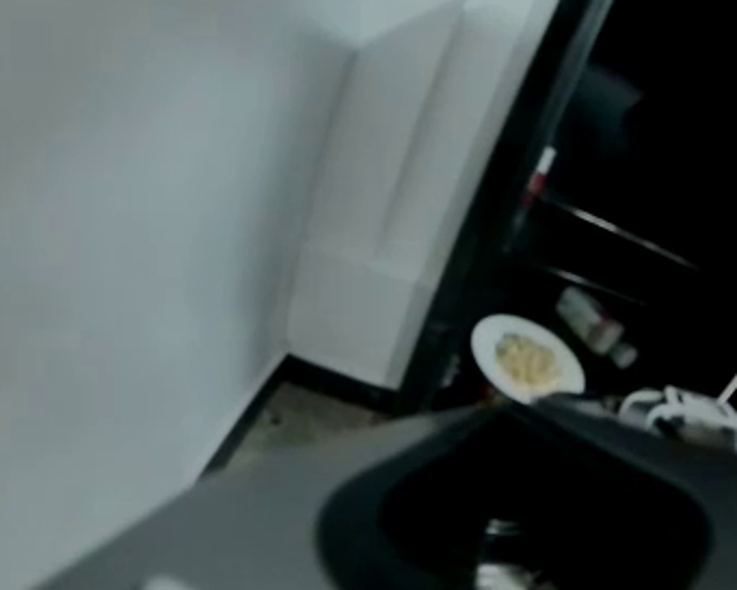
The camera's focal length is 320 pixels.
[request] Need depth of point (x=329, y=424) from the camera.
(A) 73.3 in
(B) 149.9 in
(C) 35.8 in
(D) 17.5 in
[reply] (C) 35.8 in
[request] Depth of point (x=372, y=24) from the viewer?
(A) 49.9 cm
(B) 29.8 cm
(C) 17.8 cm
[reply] (A) 49.9 cm
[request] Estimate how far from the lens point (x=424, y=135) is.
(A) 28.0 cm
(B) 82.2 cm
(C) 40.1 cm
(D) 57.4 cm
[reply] (D) 57.4 cm
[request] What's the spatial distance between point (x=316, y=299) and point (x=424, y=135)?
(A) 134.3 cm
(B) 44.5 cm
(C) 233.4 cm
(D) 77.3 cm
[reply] (B) 44.5 cm
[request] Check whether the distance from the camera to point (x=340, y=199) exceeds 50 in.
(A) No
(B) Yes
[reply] (A) No
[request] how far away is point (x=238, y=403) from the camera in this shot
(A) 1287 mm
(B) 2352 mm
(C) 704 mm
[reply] (C) 704 mm
